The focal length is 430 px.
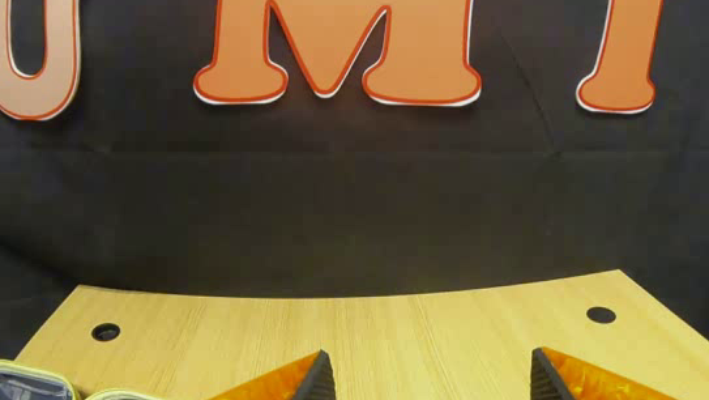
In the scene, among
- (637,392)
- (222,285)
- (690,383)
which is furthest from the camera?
(222,285)

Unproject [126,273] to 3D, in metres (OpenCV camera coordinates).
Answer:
(-0.406, 0.150, 0.650)

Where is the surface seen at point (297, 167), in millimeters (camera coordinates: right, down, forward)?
(-77, -47, 556)

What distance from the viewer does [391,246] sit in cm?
64.1

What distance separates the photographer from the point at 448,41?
1.517 feet

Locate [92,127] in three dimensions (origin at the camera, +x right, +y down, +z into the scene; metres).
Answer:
(-0.378, -0.106, 0.502)

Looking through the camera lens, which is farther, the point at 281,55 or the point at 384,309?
the point at 384,309

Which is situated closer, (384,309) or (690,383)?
(690,383)

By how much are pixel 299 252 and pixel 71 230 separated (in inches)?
15.84

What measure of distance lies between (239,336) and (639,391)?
0.612m

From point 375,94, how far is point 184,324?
51.1 cm

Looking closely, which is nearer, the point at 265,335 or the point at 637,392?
the point at 637,392

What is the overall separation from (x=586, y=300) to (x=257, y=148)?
2.014ft

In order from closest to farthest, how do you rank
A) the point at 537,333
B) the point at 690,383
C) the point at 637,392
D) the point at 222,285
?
the point at 637,392 → the point at 690,383 → the point at 537,333 → the point at 222,285

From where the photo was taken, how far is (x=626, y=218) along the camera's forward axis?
0.644m

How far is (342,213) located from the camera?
1.976 ft

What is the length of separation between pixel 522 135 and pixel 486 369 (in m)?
0.379

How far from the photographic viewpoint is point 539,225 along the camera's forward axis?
634 mm

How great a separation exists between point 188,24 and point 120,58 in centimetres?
11.0

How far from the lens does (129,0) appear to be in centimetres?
41.9

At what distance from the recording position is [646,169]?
1.927ft

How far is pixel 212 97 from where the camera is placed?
49.3cm

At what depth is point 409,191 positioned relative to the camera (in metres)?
0.584
